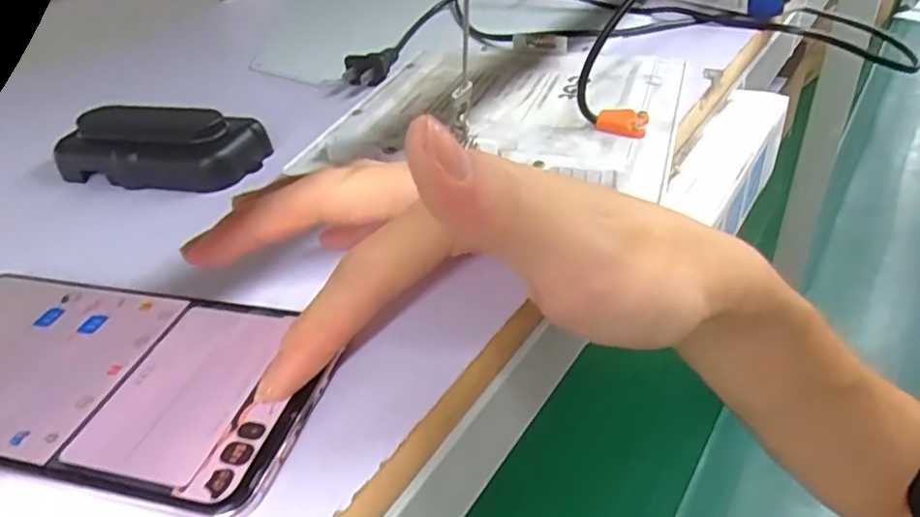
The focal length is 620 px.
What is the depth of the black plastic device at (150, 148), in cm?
31.9
